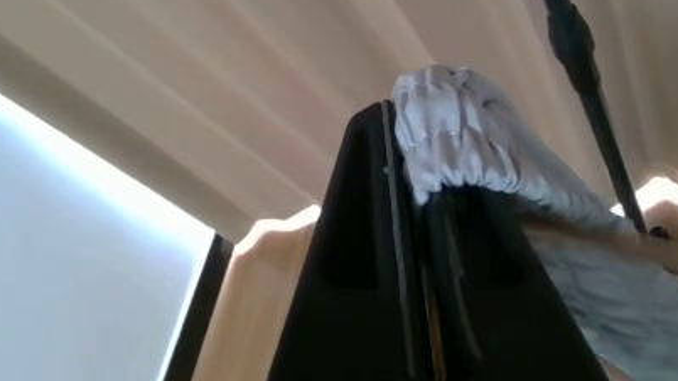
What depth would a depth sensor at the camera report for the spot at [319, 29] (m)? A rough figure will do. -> About 0.92 metres.
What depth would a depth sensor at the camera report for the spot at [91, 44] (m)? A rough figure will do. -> About 1.11 metres.
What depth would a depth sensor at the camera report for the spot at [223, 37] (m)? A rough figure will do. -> About 0.99 metres.
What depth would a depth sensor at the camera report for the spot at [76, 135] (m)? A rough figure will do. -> About 1.38 metres.
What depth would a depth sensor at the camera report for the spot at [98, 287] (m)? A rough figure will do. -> About 1.52 metres.
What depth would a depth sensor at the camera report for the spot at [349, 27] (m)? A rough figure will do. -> About 0.91 metres.
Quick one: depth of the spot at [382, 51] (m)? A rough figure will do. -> About 0.94 metres.
